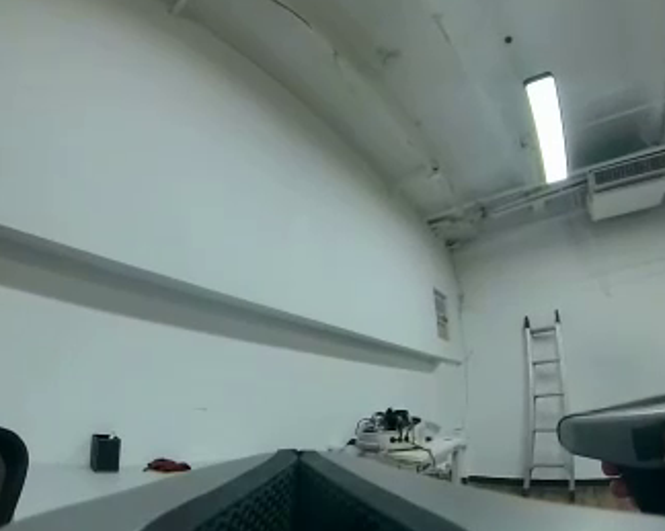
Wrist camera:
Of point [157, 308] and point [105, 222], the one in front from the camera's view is point [105, 222].
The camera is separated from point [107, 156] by 2.26 m.
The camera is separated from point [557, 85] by 4.61 m.
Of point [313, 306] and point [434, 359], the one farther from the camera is point [434, 359].
